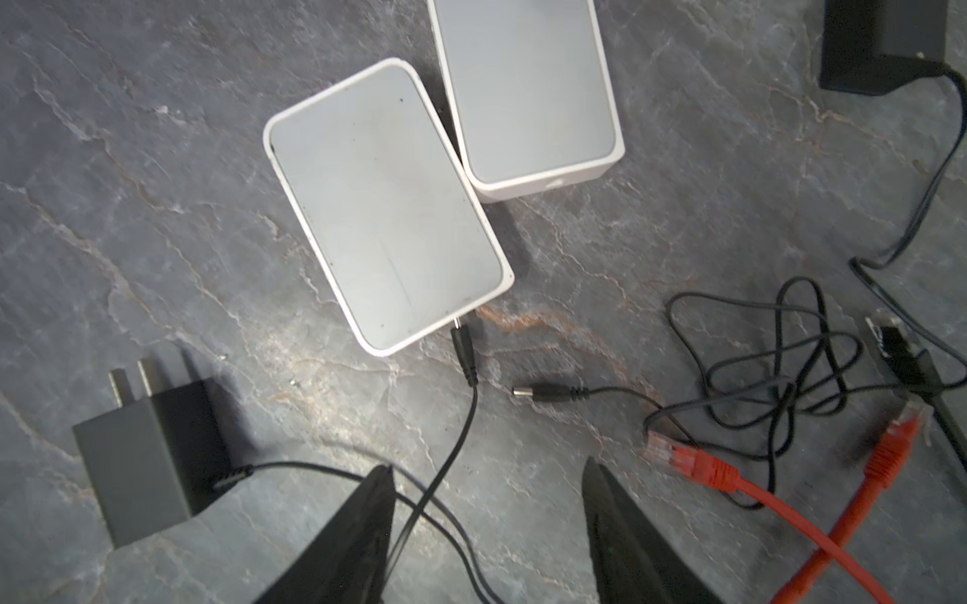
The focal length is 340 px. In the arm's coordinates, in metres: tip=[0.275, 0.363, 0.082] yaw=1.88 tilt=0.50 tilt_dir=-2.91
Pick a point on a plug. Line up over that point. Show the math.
Plug: at (464, 351)
Where the gripper would land: (478, 407)
Offset right in the image ≈ -0.006 m
Offset up in the image ≈ 0.026 m
Image right, in the arm's axes = (cos(yaw), sin(yaw)) = (cos(1.88), sin(1.88)) = (-0.304, 0.953)
Image up, in the arm's axes = (-sin(yaw), cos(yaw)) = (-0.953, -0.304)
Move = offset right × image right + offset up × image up = -0.006 × (-0.304, 0.953) + 0.026 × (-0.953, -0.304) = (-0.023, -0.014) m
Goal = tip + move = (0.275, 0.363) + (-0.023, -0.014) = (0.252, 0.349) m
Distance to move = √((-0.023)² + (-0.014)²) = 0.027 m
Lined up to begin with (within 0.02 m)? 0.027 ≥ 0.02, so no
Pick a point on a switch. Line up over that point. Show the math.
Switch: at (386, 210)
Where the gripper would land: (478, 407)
Offset right in the image ≈ -0.038 m
Offset up in the image ≈ 0.084 m
Image right, in the arm's axes = (cos(yaw), sin(yaw)) = (cos(1.88), sin(1.88)) = (-0.304, 0.953)
Image up, in the arm's axes = (-sin(yaw), cos(yaw)) = (-0.953, -0.304)
Move = offset right × image right + offset up × image up = -0.038 × (-0.304, 0.953) + 0.084 × (-0.953, -0.304) = (-0.069, -0.062) m
Goal = tip + move = (0.275, 0.363) + (-0.069, -0.062) = (0.206, 0.301) m
Distance to move = √((-0.069)² + (-0.062)²) = 0.093 m
Lined up to begin with (within 0.02 m)? 0.093 ≥ 0.02, so no
